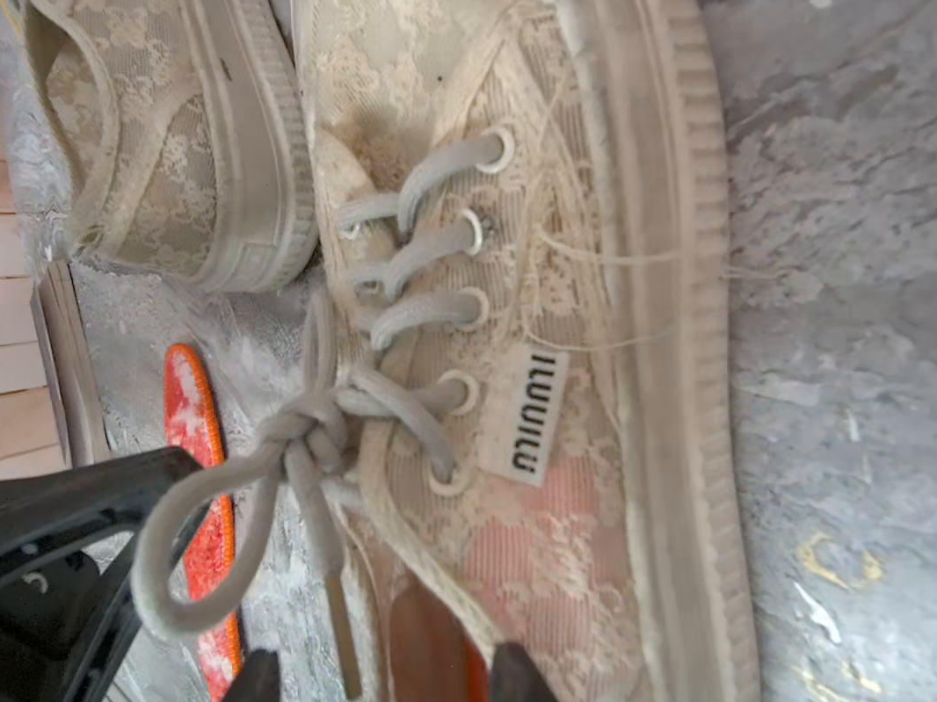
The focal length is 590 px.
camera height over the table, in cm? Approximately 15.3 centimetres
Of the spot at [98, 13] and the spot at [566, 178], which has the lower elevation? The spot at [566, 178]
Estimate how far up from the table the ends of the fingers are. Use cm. Approximately 9.6 centimetres
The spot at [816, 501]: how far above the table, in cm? Approximately 0.0 centimetres
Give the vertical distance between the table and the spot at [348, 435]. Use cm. Approximately 7.9 centimetres
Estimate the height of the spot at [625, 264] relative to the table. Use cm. Approximately 4.4 centimetres
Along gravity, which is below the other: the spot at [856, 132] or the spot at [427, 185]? The spot at [856, 132]
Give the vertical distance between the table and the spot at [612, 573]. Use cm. Approximately 5.1 centimetres
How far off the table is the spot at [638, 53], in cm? Approximately 3.1 centimetres
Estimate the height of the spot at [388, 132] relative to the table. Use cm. Approximately 4.1 centimetres
